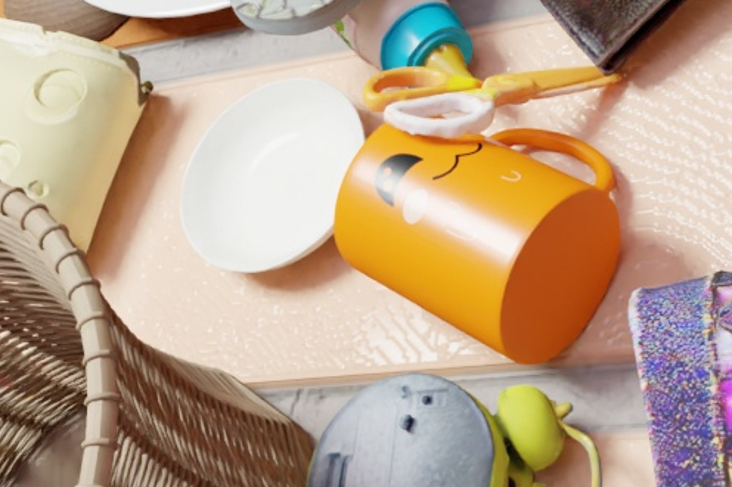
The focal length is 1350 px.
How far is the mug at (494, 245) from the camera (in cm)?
58.4
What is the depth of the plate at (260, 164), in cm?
66.6
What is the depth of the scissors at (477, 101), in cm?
59.8
